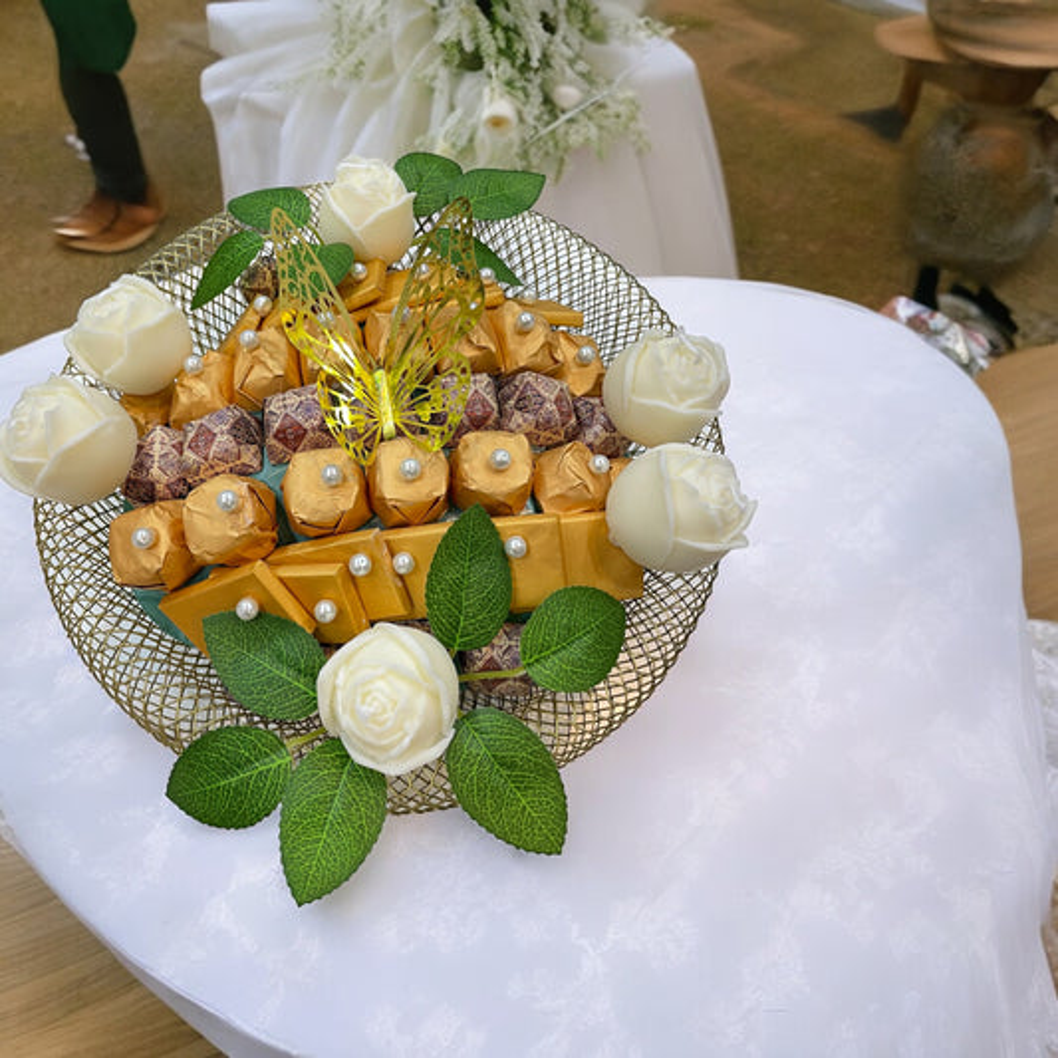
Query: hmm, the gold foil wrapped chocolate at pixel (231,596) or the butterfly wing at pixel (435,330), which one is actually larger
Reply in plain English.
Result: The butterfly wing is bigger in reality.
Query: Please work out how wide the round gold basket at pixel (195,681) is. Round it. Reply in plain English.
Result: About 12 in across.
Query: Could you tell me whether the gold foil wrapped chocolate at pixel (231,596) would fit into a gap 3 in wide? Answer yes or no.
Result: yes
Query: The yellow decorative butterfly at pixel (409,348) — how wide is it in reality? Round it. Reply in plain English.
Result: Maybe 4 in.
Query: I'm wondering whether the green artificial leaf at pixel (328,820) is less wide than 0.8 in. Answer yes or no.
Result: no
